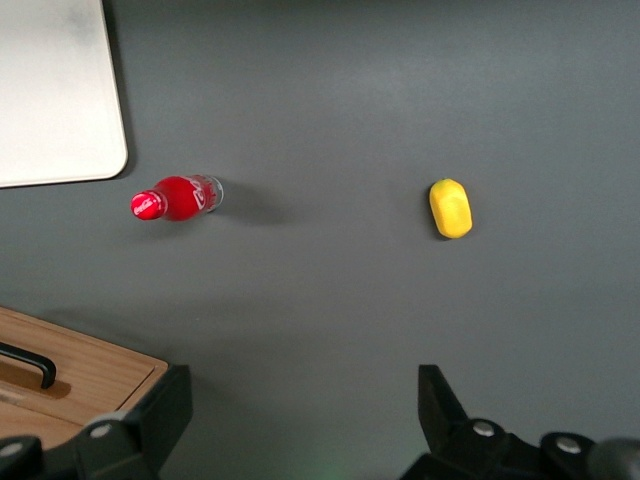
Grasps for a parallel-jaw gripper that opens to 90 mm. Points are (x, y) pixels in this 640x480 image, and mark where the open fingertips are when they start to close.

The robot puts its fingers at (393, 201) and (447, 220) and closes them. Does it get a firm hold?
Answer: No

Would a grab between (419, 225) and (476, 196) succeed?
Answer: Yes

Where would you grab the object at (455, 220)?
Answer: [[424, 216], [469, 200]]

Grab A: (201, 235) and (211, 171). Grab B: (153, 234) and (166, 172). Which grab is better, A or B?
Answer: B

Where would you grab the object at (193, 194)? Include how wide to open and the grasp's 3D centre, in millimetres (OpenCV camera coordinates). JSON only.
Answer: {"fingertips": [[138, 171], [183, 230]], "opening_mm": 73, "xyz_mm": [-165, -40, 388]}

